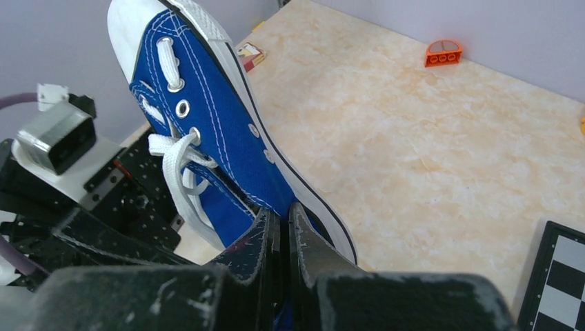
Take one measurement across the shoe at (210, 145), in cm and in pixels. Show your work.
Physical span ~ 5.7 cm
Endpoints: (165, 174), (259, 116)
Span in pixels = sqrt((259 - 165)**2 + (174 - 116)**2) = 110 px
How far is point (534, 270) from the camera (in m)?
0.38
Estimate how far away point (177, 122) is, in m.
0.15
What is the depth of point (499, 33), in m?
0.51
